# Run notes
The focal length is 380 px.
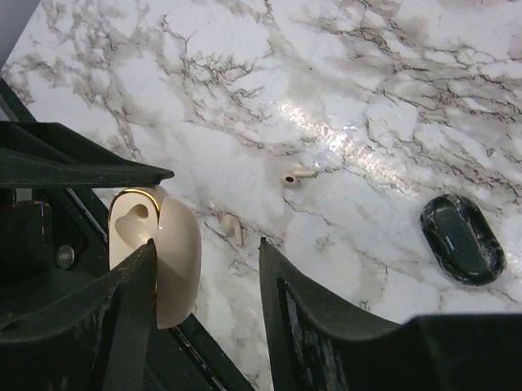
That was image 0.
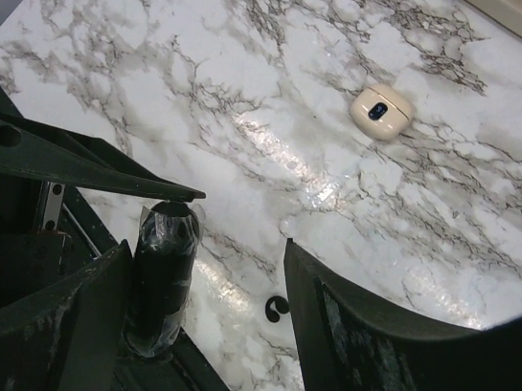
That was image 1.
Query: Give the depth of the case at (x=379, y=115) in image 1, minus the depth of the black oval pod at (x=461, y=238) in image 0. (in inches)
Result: 4 inches
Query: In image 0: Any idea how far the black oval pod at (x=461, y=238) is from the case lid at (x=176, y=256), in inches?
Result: 8 inches
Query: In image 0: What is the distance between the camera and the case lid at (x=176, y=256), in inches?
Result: 6 inches
